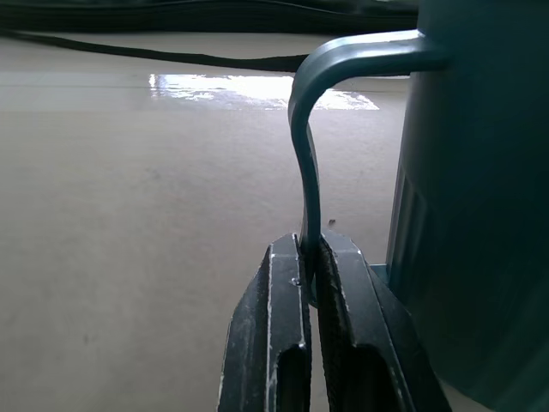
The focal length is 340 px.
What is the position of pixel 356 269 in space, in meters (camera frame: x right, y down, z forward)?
(0.019, 0.014, 0.074)

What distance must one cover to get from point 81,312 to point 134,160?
0.298 ft

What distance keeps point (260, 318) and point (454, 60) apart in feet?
0.206

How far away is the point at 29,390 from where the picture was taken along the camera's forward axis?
0.091m

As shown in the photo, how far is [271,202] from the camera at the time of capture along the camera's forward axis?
15.9 centimetres

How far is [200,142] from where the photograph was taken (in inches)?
7.76

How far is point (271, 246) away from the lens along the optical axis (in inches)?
3.23

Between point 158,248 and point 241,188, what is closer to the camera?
point 158,248

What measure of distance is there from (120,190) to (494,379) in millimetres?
158

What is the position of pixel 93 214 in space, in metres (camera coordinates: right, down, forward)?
(-0.077, 0.003, 0.146)

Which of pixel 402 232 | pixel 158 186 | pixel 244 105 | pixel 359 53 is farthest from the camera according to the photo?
pixel 244 105

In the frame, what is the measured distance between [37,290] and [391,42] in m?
0.131

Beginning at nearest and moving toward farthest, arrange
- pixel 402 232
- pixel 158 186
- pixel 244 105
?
pixel 402 232 → pixel 158 186 → pixel 244 105

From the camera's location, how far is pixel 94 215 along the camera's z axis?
0.145 metres

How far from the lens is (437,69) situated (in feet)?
0.224

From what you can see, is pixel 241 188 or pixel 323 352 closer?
pixel 323 352

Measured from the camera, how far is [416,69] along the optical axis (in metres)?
0.068

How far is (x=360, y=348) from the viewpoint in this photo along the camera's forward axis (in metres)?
0.059

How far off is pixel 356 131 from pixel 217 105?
0.325ft

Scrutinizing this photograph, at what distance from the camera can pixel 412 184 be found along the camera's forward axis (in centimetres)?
8.2

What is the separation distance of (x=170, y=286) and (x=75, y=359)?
0.035 metres

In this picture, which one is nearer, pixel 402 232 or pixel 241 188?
pixel 402 232

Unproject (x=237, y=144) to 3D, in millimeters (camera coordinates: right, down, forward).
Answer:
(-20, -36, 199)
